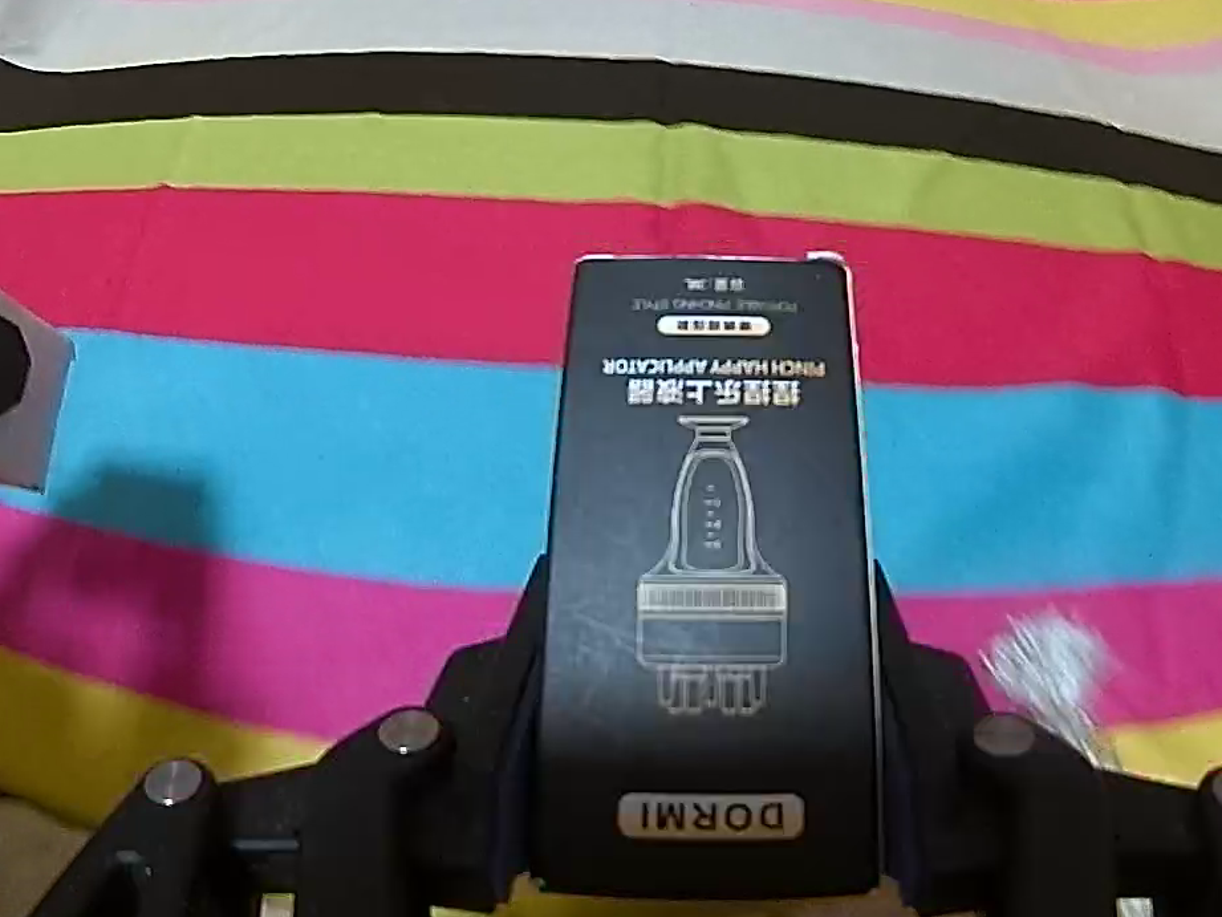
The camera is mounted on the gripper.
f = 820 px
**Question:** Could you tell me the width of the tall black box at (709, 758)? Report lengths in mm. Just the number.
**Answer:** 37

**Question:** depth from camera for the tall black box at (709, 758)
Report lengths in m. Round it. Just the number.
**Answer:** 0.08

